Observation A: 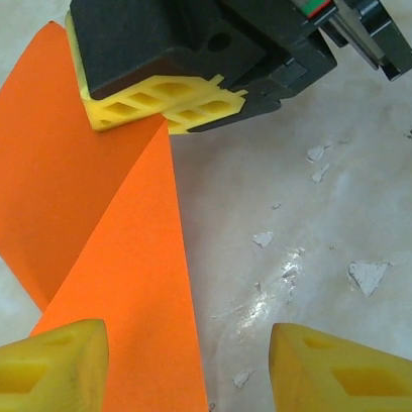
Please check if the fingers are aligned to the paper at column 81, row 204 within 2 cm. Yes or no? No
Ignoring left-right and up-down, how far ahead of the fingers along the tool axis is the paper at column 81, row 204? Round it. Estimated 6 cm.
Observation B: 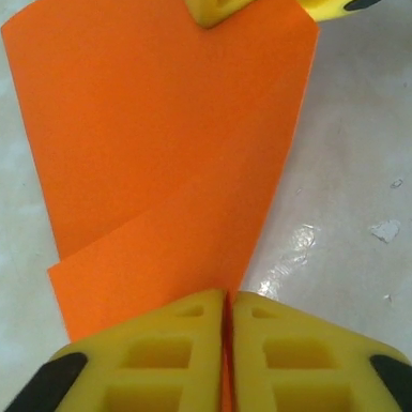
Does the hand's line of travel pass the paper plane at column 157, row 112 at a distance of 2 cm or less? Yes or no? No
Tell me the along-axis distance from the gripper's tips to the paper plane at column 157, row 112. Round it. It's 4 cm.
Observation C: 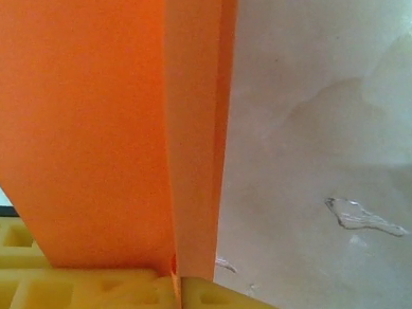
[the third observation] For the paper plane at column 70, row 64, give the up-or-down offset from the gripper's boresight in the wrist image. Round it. Jog 5 cm up.
